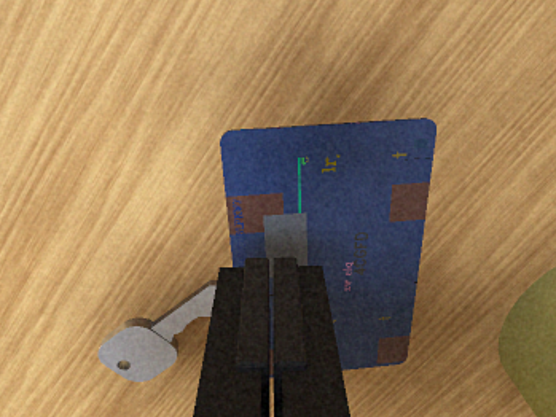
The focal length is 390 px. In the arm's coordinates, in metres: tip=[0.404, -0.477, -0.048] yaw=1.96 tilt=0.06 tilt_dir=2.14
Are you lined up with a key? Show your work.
Key: pixel (155, 339)
Spot straight below the gripper: (266, 244)
Error right in the picture ≈ -0.033 m
Error up in the picture ≈ -0.030 m
Picture right, in the arm's axes = (cos(yaw), sin(yaw)) = (cos(1.96), sin(1.96)) = (-0.379, 0.925)
Picture up, in the arm's axes = (-sin(yaw), cos(yaw)) = (-0.925, -0.379)
Move = error right × picture right + error up × picture up = -0.033 × (-0.379, 0.925) + (-0.030) × (-0.925, -0.379) = (0.040, -0.019) m
Goal = tip + move = (0.404, -0.477) + (0.040, -0.019) = (0.444, -0.496) m
Length of the move = √(0.040² + (-0.019)²) = 0.044 m
Lined up (within 0.02 m)? 0.044 ≥ 0.02, so no
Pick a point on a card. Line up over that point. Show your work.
Card: pixel (338, 220)
Spot straight below the gripper: (266, 244)
Error right in the picture ≈ 0.019 m
Error up in the picture ≈ 0.007 m
Picture right, in the arm's axes = (cos(yaw), sin(yaw)) = (cos(1.96), sin(1.96)) = (-0.379, 0.925)
Picture up, in the arm's axes = (-sin(yaw), cos(yaw)) = (-0.925, -0.379)
Move = error right × picture right + error up × picture up = 0.019 × (-0.379, 0.925) + 0.007 × (-0.925, -0.379) = (-0.014, 0.015) m
Goal = tip + move = (0.404, -0.477) + (-0.014, 0.015) = (0.390, -0.462) m
Length of the move = √((-0.014)² + 0.015²) = 0.021 m
Lined up before the move (within 0.02 m)? 0.021 ≥ 0.02, so no
